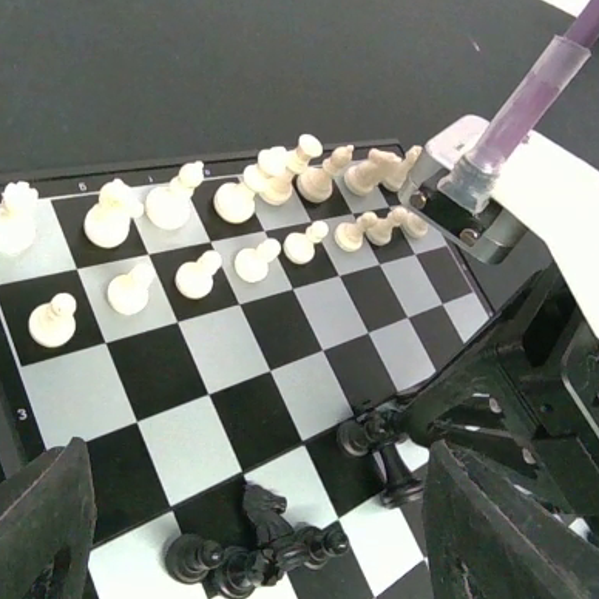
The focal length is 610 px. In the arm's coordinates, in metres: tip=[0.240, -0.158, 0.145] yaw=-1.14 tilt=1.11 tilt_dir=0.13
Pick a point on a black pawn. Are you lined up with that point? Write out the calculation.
Black pawn: pixel (190, 558)
Where the gripper would land, going straight down: (46, 571)
Offset right in the picture: about 0.040 m
Offset up in the picture: about 0.004 m
Picture right, in the arm's axes = (cos(yaw), sin(yaw)) = (cos(-1.14), sin(-1.14)) = (0.418, -0.909)
Picture up, in the arm's axes = (-sin(yaw), cos(yaw)) = (0.909, 0.418)
Move = offset right * picture right + offset up * picture up = 0.040 * (0.418, -0.909) + 0.004 * (0.909, 0.418) = (0.020, -0.035) m
Target = tip + move = (0.240, -0.158) + (0.020, -0.035) = (0.260, -0.193) m
Length of the move = sqrt(0.020^2 + (-0.035)^2) = 0.040 m
Lined up (within 0.02 m)? 0.040 >= 0.02, so no
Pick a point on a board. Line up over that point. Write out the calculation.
Board: pixel (190, 399)
Where the gripper would land, going straight down: (46, 571)
Offset right in the picture: about 0.039 m
Offset up in the picture: about 0.060 m
Picture right, in the arm's axes = (cos(yaw), sin(yaw)) = (cos(-1.14), sin(-1.14)) = (0.418, -0.909)
Picture up, in the arm's axes = (-sin(yaw), cos(yaw)) = (0.909, 0.418)
Move = offset right * picture right + offset up * picture up = 0.039 * (0.418, -0.909) + 0.060 * (0.909, 0.418) = (0.071, -0.010) m
Target = tip + move = (0.240, -0.158) + (0.071, -0.010) = (0.311, -0.168) m
Length of the move = sqrt(0.071^2 + (-0.010)^2) = 0.072 m
Already lined up (within 0.02 m)? 0.072 >= 0.02, so no
